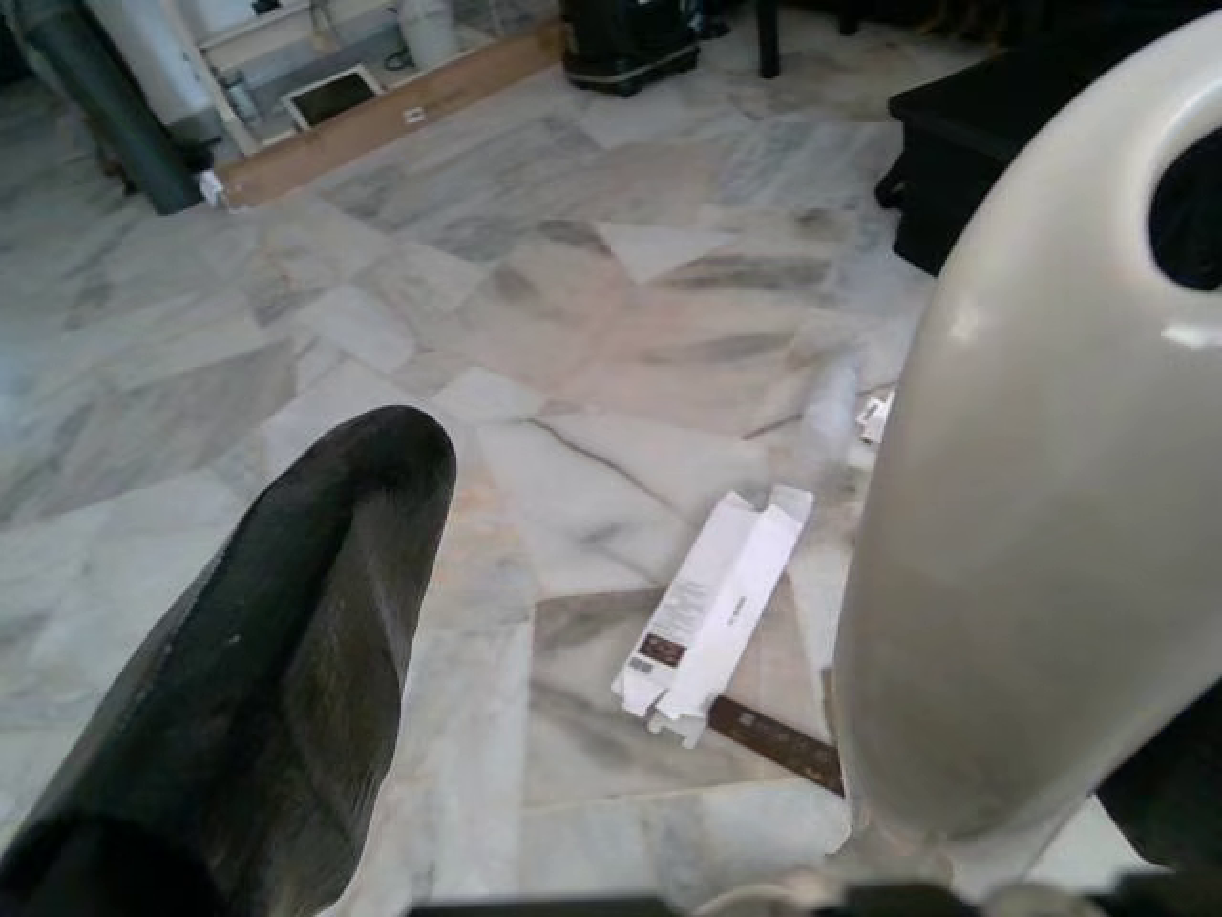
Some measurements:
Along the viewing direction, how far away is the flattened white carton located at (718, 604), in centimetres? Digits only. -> 86.3
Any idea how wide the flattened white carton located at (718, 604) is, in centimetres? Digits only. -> 10.7
